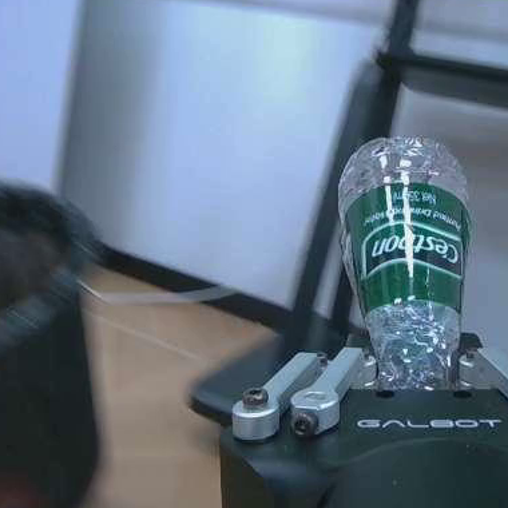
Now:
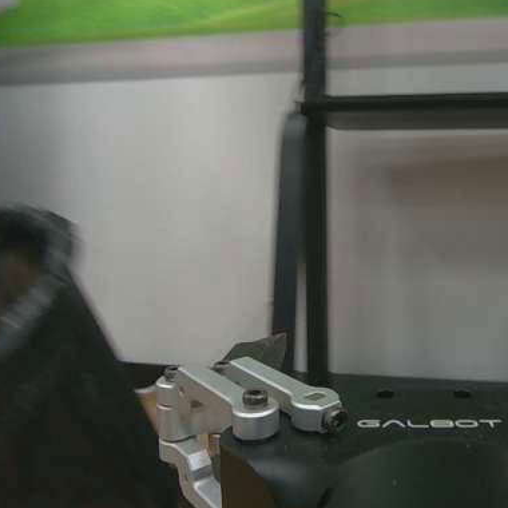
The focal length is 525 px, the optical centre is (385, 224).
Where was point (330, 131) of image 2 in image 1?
[404, 89]
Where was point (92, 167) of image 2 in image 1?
[179, 81]
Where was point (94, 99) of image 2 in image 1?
[193, 17]
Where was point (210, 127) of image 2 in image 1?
[293, 65]
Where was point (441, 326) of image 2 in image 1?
[469, 307]
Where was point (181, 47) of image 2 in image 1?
out of view
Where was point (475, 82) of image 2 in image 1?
out of view
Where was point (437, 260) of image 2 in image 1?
[480, 241]
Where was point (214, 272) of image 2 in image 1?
[266, 203]
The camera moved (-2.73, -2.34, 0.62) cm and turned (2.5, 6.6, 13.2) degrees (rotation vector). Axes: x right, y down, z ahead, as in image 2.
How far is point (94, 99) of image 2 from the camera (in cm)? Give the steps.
Match in image 1: (193, 17)
Lens distortion: small
Without the rotation = (193, 17) rotated by (-2.5, -6.6, -13.2) degrees = (83, 90)
Parallax in x = 83 - 94 = -11 px
Pixels from centre = 83 - 385 = -302 px
Depth = (focal length * move right - pixels from centre * move ahead) / parallax = (525 * (-2.73) - (-302) * 0.62) / (-11) = (-1433.25 - (-187.24)) / (-11) = -1246.01 / (-11) = 113.3 cm
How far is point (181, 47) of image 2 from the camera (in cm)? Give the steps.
Match in image 1: out of view, so can't triangulate
Depth ≈ 109.9 cm
